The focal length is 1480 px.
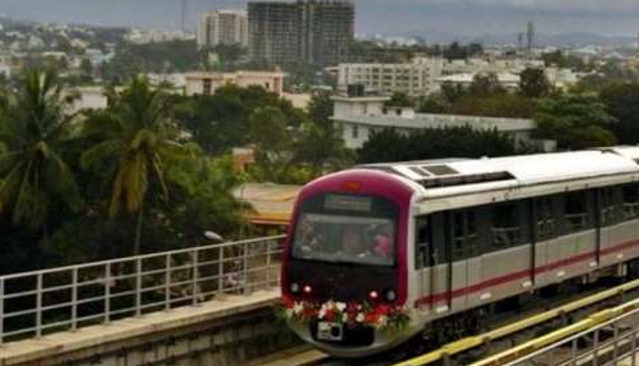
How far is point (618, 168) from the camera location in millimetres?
27762

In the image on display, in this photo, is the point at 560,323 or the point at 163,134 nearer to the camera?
the point at 560,323

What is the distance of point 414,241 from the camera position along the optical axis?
19.6 meters

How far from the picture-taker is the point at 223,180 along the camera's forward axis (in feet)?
179

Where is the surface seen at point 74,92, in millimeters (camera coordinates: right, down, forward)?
(-8647, -3175, 52293)

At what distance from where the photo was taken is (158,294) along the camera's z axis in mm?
37979

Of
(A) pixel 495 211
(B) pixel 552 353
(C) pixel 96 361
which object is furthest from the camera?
(A) pixel 495 211

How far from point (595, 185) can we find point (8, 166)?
25175 mm

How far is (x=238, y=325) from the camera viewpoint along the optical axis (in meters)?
21.7

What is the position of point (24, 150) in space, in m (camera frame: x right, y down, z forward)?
(-9.23, -1.03, 46.54)

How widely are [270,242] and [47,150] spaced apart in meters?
23.3

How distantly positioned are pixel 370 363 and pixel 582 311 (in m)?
6.06

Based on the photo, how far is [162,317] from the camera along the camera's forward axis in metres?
20.4

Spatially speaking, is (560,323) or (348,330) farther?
(560,323)

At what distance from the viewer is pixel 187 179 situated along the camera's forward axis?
5135 centimetres

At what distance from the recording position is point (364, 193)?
1991cm

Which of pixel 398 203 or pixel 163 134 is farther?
pixel 163 134

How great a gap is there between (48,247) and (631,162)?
2380cm

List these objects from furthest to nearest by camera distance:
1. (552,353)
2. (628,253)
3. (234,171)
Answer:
1. (234,171)
2. (628,253)
3. (552,353)

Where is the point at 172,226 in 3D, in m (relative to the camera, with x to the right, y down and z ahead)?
(-5.10, 1.51, 51.57)

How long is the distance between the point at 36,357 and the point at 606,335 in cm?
771

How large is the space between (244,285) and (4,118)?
2549 centimetres

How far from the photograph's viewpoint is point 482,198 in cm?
2155
